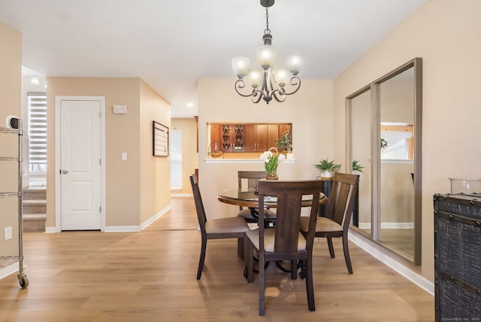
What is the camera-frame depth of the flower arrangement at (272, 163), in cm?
251.0
